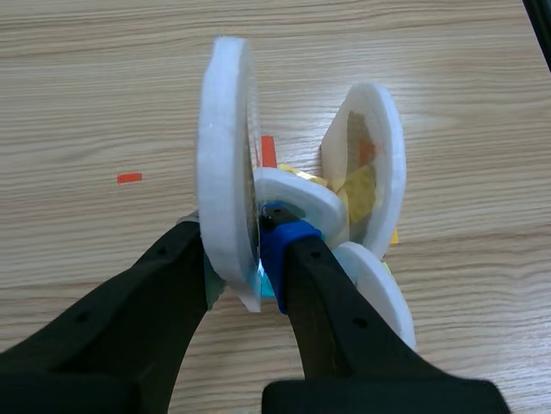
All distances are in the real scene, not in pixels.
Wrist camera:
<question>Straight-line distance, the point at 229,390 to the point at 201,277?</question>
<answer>128 mm</answer>
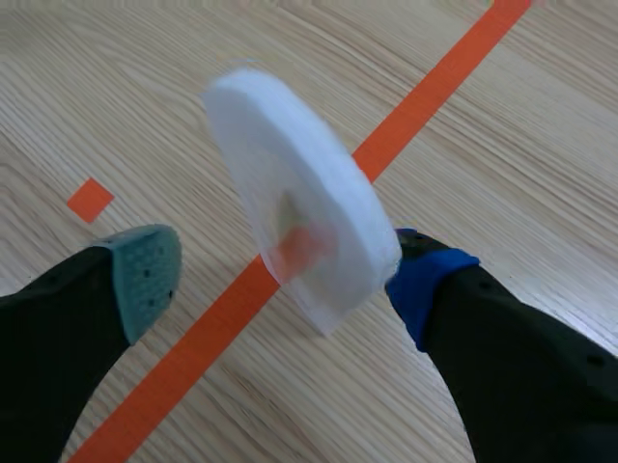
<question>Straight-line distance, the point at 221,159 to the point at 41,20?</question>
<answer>166 mm</answer>
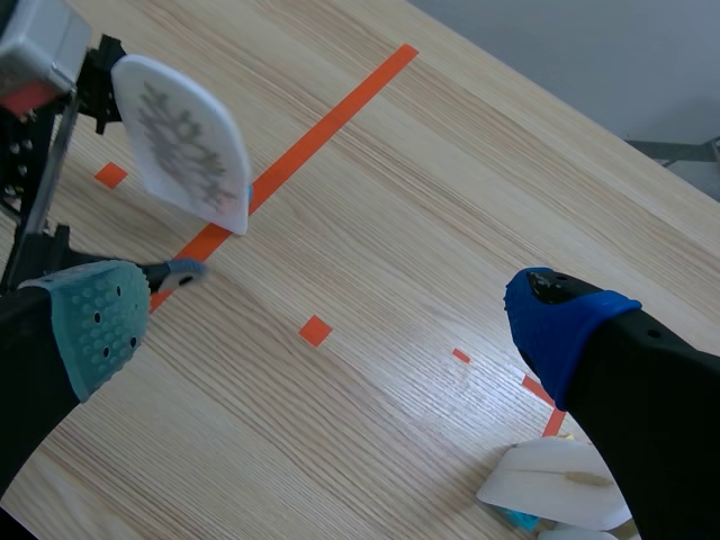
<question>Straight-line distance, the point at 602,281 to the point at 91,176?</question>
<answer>469 mm</answer>
